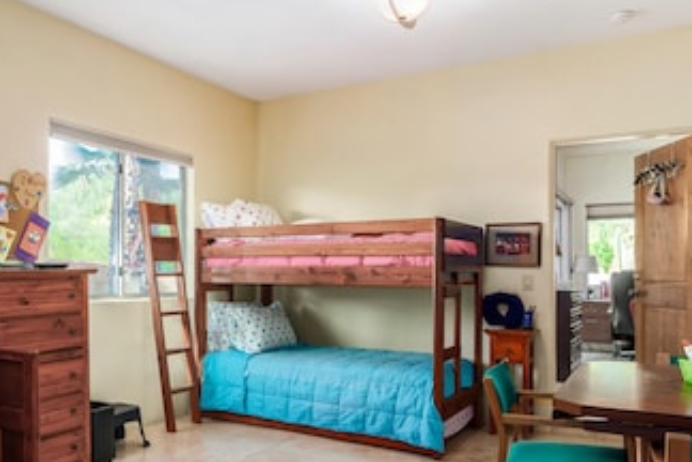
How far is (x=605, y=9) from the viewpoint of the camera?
4.23m

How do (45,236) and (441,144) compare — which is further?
(441,144)

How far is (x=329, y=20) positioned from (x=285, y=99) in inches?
71.8

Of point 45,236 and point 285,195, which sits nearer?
point 45,236

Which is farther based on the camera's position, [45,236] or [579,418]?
[45,236]

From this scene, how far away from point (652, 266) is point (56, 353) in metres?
4.22

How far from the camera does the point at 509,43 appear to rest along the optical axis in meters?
4.76

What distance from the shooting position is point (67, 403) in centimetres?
322

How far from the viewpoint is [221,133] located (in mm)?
5452

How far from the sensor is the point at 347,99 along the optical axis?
5.62m

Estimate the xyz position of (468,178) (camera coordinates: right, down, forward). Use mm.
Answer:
(921, -397, 5166)

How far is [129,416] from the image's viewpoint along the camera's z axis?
150 inches

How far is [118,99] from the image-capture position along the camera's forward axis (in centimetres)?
431

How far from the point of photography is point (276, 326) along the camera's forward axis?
503 cm

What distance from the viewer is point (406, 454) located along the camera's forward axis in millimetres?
4059

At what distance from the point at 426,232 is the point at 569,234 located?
5.31m

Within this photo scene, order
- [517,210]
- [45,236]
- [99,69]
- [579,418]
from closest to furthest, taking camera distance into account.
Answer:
[579,418] < [45,236] < [99,69] < [517,210]

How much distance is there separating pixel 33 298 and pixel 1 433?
856mm

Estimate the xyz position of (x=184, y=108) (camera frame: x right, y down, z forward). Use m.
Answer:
(-1.33, -0.99, 4.99)

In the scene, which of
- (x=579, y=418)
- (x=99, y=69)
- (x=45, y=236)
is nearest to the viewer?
(x=579, y=418)

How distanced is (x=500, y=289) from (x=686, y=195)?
1.34m

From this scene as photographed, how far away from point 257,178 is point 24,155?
2.62 m

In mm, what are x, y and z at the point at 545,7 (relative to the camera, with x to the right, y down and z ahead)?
(1165, -1338, 4134)
